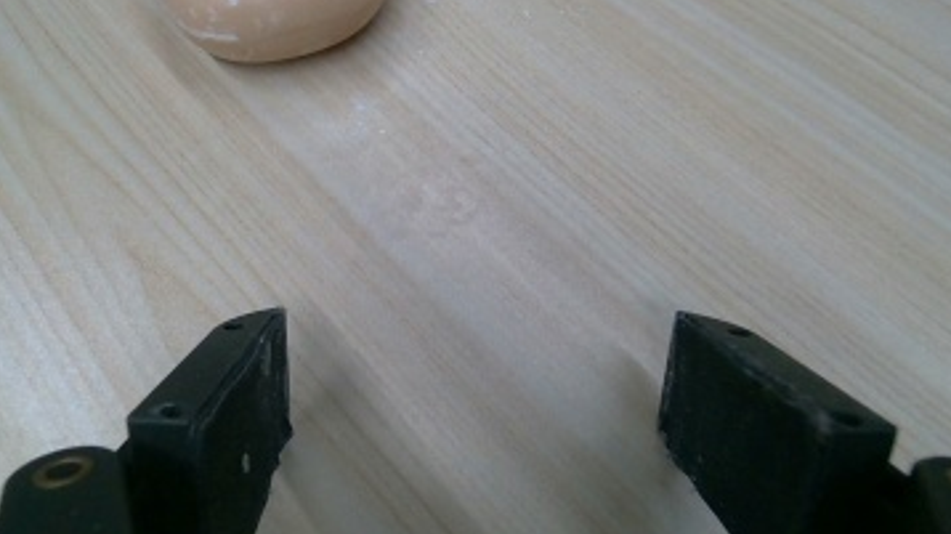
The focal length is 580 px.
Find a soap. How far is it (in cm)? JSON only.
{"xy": [274, 14], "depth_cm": 11.7}
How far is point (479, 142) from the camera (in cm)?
12.7
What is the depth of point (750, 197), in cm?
12.1
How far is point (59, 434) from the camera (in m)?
0.109
